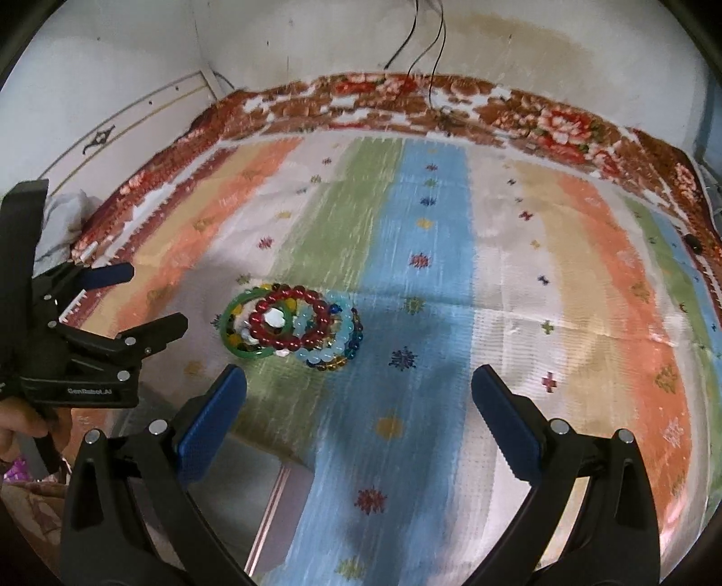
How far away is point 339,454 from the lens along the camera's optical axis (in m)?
0.183

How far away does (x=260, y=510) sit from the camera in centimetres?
10.4

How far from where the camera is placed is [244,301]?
279 mm

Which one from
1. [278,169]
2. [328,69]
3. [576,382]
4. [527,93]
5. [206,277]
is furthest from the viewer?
[328,69]

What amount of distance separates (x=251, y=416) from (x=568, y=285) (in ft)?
1.173

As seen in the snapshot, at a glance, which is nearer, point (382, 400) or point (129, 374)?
point (129, 374)

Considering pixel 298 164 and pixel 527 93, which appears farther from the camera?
pixel 527 93

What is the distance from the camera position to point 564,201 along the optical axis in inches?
14.23

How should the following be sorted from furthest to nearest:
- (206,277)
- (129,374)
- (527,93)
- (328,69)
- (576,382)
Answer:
(328,69), (527,93), (206,277), (576,382), (129,374)

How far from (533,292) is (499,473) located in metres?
0.187

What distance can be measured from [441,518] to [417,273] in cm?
23.0

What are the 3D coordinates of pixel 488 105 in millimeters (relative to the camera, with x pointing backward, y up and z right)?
(-600, 534, 367)

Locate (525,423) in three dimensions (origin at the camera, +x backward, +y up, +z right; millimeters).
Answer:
(-67, -40, 50)

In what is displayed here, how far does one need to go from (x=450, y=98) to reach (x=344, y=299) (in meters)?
0.744

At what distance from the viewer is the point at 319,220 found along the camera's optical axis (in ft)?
1.167

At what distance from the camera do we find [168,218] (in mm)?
415

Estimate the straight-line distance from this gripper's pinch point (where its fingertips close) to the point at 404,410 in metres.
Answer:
0.097

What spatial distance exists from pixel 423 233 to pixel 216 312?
0.255 m

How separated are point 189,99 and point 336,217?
1.047 meters

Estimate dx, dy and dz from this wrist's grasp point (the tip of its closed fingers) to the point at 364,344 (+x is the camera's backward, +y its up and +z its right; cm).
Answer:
(-11.3, -1.0, 0.2)

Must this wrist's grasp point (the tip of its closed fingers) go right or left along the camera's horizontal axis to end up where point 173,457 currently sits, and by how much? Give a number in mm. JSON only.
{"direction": "left", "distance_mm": 54}

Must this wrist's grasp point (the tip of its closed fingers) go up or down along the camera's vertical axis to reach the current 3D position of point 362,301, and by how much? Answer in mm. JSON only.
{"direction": "up", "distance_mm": 27}

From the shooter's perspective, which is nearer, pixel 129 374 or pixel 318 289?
pixel 129 374

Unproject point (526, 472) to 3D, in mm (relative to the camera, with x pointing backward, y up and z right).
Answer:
(-58, -54, 49)

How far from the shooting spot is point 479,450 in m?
0.171

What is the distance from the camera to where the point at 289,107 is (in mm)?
696

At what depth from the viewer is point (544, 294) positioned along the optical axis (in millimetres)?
253
